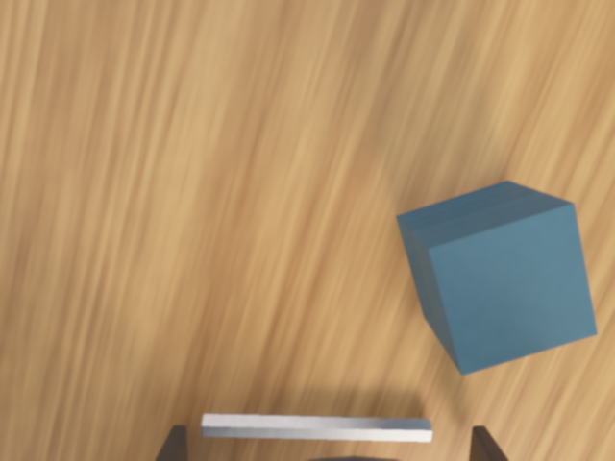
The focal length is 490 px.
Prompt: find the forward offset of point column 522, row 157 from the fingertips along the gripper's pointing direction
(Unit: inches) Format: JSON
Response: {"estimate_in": 0.2}

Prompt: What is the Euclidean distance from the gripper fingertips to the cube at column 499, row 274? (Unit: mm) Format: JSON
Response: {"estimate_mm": 80}

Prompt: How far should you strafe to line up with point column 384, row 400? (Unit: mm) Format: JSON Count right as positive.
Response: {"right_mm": 18}

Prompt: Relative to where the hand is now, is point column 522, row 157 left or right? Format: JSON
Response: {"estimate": "right"}

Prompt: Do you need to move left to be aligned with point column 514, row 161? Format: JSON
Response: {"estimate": false}

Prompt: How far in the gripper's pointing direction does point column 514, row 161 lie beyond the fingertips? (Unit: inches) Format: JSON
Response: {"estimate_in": 0.2}

